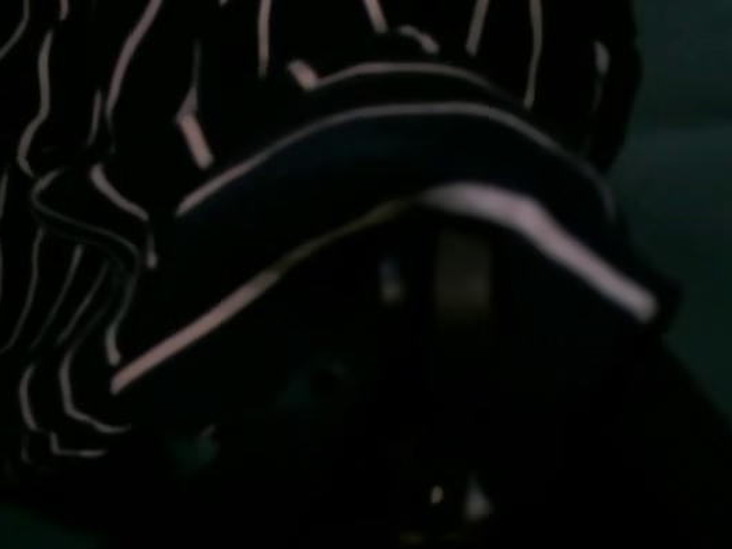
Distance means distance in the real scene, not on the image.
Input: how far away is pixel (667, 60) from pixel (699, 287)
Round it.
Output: 0.06 metres
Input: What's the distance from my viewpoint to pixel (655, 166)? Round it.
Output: 0.20 metres
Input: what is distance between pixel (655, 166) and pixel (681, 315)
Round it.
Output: 0.04 metres
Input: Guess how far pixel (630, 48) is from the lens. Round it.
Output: 0.21 metres
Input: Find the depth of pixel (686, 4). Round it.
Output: 0.20 metres
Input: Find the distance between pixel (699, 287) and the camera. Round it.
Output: 0.19 metres
